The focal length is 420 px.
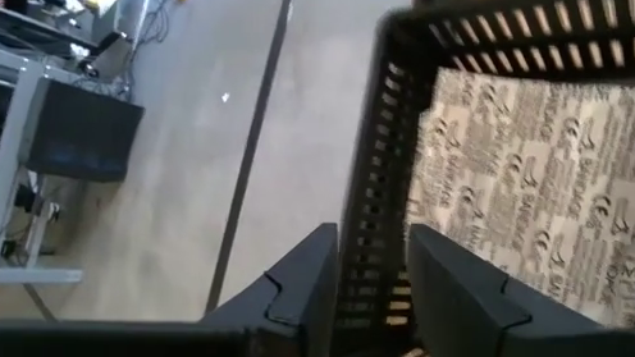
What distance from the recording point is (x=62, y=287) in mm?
2729

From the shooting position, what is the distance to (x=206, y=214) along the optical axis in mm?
1784

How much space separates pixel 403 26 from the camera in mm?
171

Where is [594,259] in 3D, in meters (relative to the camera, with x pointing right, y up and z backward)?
(0.100, -0.029, -0.145)

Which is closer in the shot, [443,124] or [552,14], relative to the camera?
[552,14]

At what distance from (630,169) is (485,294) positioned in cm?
11.3

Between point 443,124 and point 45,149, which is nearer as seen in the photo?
point 443,124

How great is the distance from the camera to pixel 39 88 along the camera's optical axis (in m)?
2.114

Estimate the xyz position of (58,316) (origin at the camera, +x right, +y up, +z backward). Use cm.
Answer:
(-164.5, -87.8, -269.2)

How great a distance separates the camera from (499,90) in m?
0.168

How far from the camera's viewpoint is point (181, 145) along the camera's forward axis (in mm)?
2039

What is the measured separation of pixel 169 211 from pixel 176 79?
27.81 inches

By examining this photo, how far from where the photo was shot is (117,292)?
7.299 ft

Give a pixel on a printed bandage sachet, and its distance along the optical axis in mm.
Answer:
(548, 184), 155 mm

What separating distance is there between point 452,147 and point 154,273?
2052mm

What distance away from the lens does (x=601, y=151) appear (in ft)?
0.478

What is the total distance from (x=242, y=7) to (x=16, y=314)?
2.995 meters
